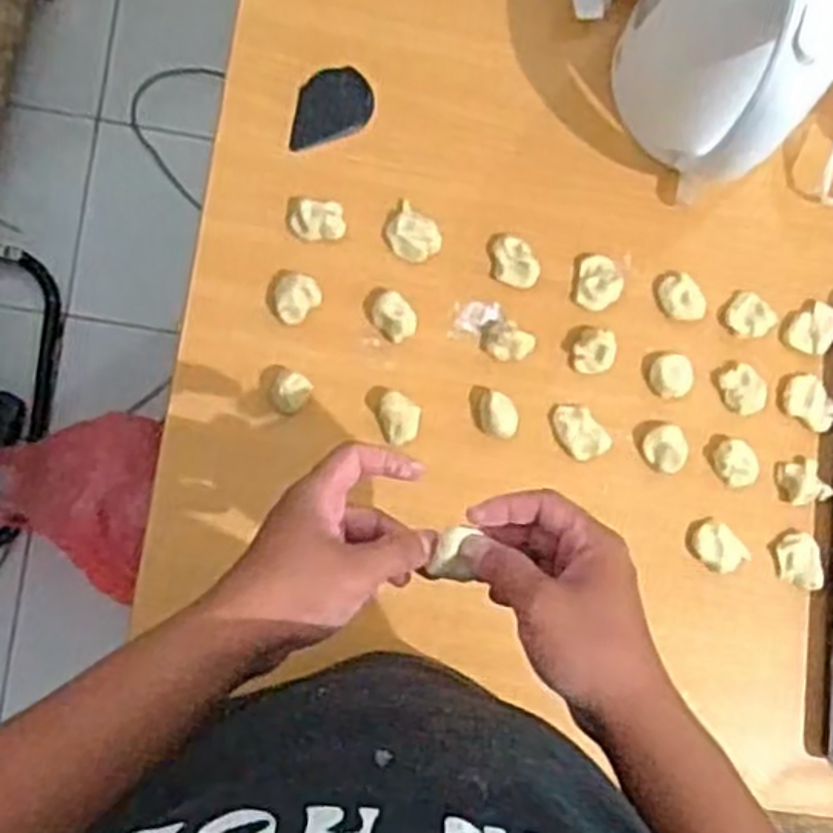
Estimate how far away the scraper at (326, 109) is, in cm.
75.8
